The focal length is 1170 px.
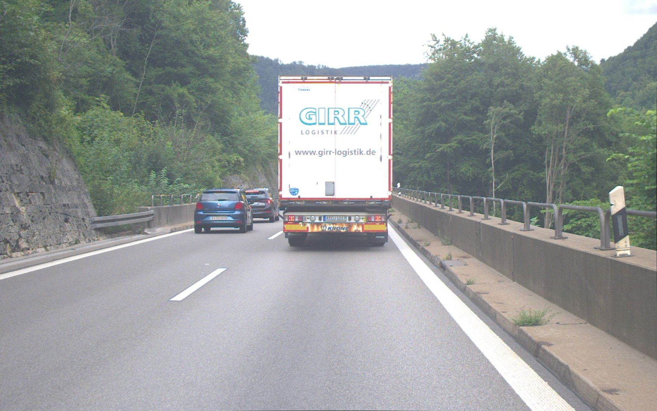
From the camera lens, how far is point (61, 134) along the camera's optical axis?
31076 millimetres

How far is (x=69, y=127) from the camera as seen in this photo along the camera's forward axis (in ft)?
105

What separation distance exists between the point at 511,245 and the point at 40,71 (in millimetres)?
15463

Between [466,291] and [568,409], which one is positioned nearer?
[568,409]

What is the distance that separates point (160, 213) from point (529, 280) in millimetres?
23910

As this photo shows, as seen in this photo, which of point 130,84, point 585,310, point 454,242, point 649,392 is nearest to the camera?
point 649,392

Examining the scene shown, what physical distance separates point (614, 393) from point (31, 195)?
20474 mm

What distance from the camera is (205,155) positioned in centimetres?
7701

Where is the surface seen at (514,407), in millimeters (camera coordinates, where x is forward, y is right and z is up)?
(8322, 1337, -1452)

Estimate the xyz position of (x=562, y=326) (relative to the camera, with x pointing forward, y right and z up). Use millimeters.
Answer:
(11650, 2346, -1238)

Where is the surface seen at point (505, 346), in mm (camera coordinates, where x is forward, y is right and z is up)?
(11253, 1721, -1385)

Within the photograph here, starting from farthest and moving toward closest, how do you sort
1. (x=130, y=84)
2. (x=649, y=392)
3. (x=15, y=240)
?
(x=130, y=84) > (x=15, y=240) > (x=649, y=392)

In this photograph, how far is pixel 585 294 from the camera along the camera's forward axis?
1200 centimetres

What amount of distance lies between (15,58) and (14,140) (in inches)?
90.7

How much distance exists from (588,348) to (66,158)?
22843 millimetres

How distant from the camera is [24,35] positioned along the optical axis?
94.6ft

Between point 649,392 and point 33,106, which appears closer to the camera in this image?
point 649,392

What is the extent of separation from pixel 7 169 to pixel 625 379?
1934 centimetres

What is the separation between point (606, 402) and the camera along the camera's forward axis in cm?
790

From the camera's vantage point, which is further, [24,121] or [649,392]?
[24,121]

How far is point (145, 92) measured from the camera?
79669mm

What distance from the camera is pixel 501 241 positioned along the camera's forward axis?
1916cm

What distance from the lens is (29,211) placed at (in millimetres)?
25944
